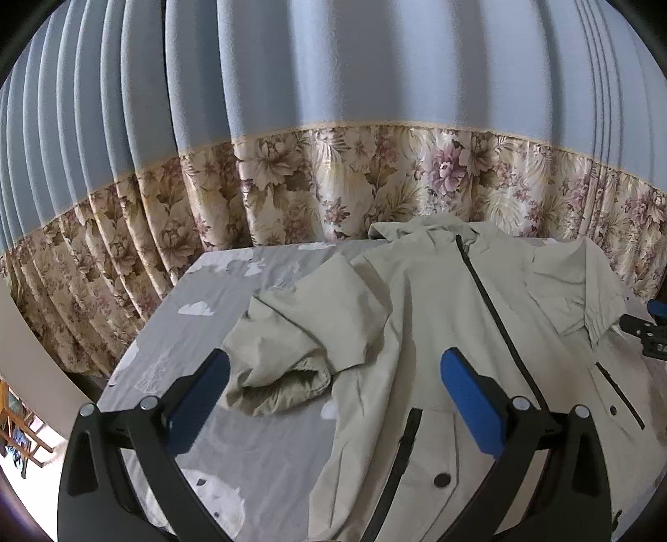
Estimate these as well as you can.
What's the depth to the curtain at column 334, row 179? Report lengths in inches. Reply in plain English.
From where the picture was taken, the curtain at column 334, row 179 is about 18.8 inches away.
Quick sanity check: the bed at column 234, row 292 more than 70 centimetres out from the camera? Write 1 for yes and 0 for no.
0
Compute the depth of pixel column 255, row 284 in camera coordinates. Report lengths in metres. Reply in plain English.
Pixel column 255, row 284 has a depth from the camera of 0.440 metres.
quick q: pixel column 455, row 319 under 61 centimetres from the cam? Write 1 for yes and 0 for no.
1
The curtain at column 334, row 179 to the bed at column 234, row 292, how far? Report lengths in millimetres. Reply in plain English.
Taking depth into account, the curtain at column 334, row 179 and the bed at column 234, row 292 are 283 millimetres apart.
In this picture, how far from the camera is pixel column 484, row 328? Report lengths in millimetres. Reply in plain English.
Along the camera's viewing axis, pixel column 484, row 328 is 292 millimetres out.
